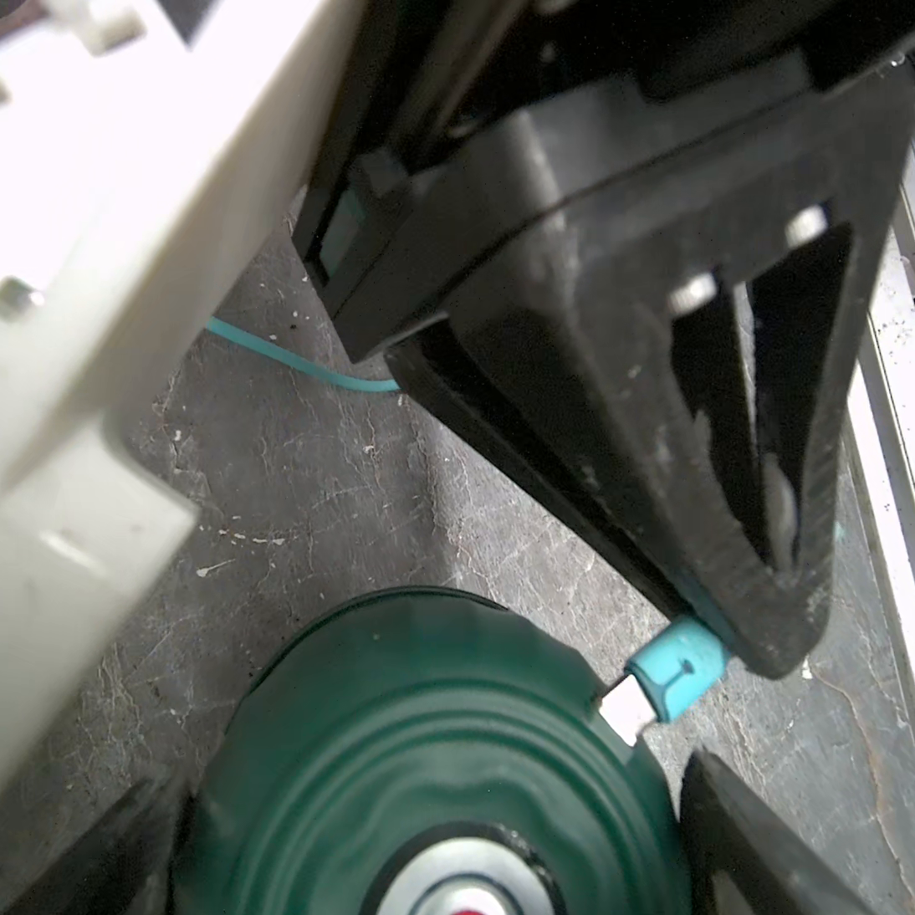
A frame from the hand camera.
Give me the side offset to the teal plug at (676, 664), measured from the fingertips. Answer in m. Number only. Use signs: + is right. -> 0.038
How far into the scene is the teal plug at (676, 664), counting from the camera? Answer in m. Number only. -> 0.088
